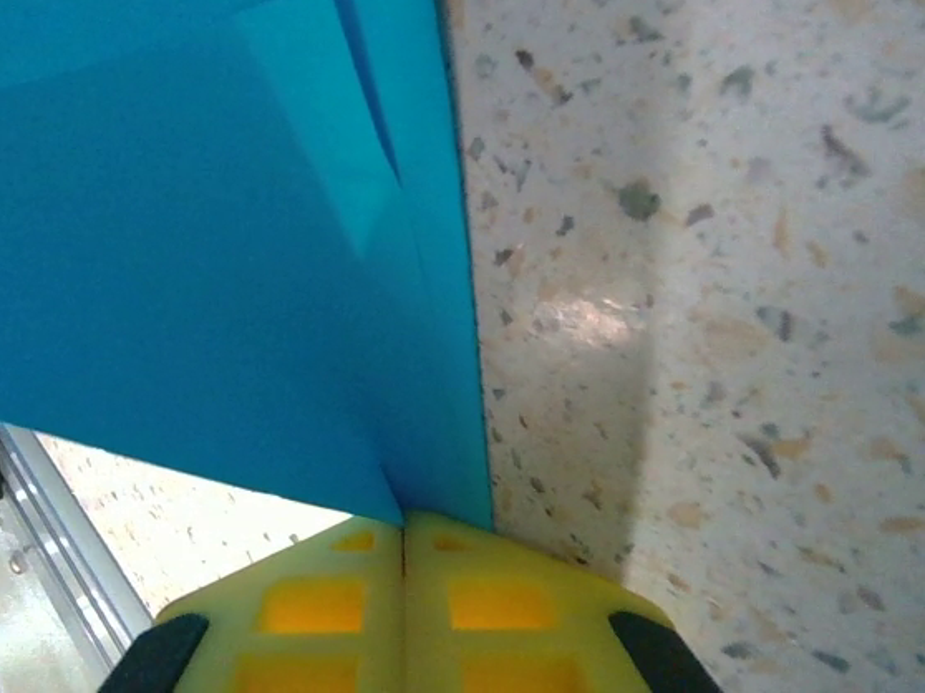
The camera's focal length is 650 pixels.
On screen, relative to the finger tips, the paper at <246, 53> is higher.
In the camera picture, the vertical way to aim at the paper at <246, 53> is up.
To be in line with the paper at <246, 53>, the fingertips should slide 0.7 inches to the left.
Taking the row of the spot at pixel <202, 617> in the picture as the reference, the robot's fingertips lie above it.
